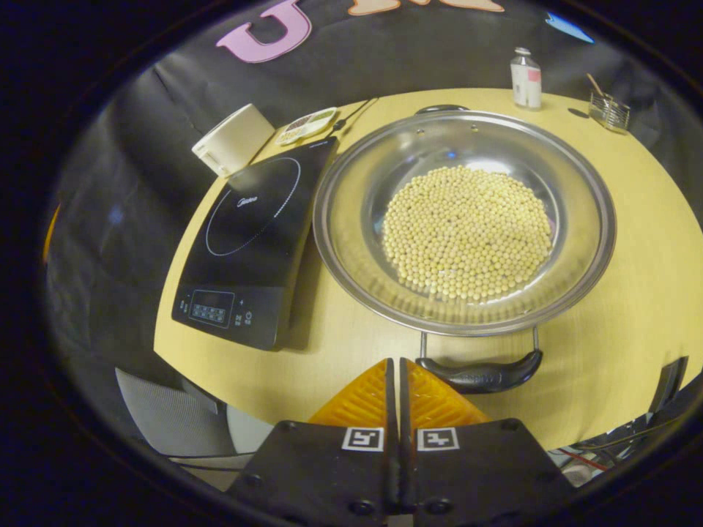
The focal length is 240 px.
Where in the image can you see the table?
(652, 241)

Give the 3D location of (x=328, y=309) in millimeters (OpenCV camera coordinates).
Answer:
(-26, 56, 252)

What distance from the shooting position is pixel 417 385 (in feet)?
0.342

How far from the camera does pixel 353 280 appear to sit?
17.5 centimetres

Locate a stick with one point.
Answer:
(594,85)

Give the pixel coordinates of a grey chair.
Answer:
(168, 421)

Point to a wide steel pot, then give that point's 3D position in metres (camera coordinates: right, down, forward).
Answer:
[359, 249], at (0.007, -0.016, 0.231)

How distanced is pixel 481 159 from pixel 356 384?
1.008 ft

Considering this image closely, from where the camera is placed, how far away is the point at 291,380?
23.1cm

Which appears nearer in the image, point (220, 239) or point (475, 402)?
point (475, 402)

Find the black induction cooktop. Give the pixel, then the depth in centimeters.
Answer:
(249, 234), 27.9 centimeters

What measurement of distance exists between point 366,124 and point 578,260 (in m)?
0.487

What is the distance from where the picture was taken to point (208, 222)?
34.6 centimetres

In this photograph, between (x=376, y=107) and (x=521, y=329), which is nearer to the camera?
(x=521, y=329)

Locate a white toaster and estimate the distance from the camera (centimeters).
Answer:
(231,146), 47.5 centimeters

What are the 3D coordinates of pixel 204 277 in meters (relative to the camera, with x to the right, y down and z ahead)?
(-0.206, 0.020, 0.279)

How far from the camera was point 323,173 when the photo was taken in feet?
0.953

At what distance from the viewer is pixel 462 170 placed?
10.30 inches

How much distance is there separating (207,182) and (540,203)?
2.736 feet

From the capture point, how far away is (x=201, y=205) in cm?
56.6

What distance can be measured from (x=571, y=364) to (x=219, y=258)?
420 millimetres

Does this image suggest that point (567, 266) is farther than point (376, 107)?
No

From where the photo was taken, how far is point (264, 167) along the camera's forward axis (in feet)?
1.197
